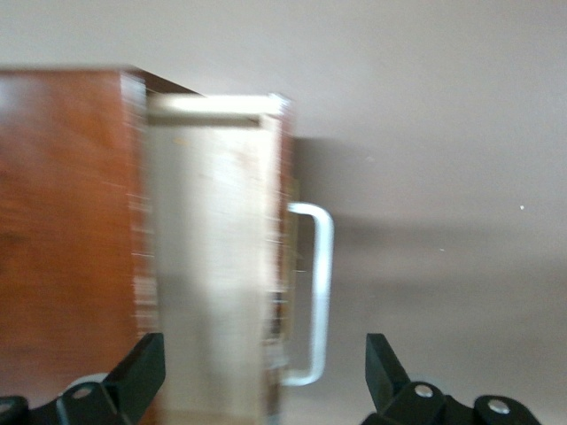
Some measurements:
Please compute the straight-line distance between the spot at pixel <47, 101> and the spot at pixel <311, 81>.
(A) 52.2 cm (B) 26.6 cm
(B)

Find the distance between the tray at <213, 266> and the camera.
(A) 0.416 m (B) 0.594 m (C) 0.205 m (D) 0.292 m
(D)

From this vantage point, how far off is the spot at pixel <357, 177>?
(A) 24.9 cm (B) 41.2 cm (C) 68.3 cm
(B)

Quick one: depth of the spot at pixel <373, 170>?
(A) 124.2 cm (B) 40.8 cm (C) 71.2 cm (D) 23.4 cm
(B)

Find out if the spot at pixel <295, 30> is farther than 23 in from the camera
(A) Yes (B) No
(B)

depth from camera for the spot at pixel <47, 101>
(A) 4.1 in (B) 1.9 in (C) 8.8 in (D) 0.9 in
(C)

